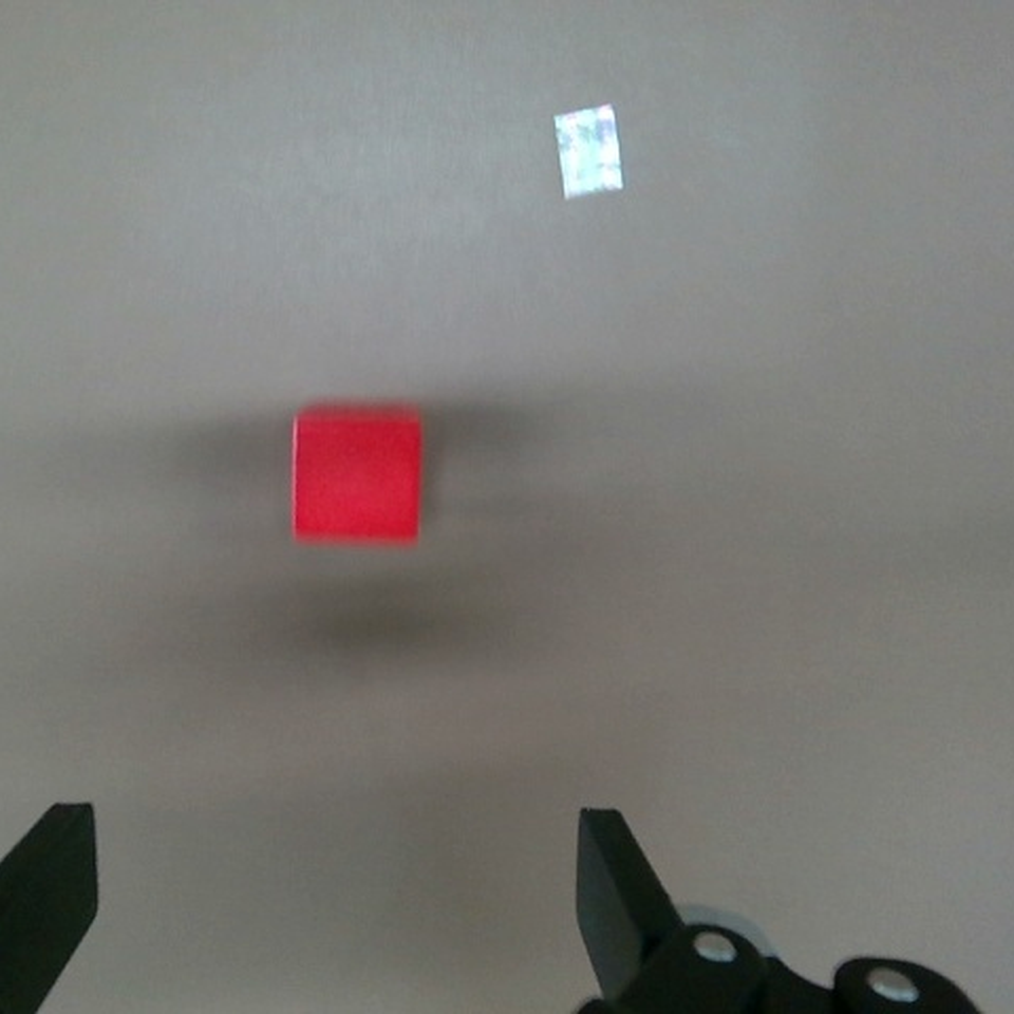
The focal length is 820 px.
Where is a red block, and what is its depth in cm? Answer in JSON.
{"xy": [358, 453], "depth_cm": 30.7}
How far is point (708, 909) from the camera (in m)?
0.410
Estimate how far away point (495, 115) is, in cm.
32.3
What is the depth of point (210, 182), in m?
0.329
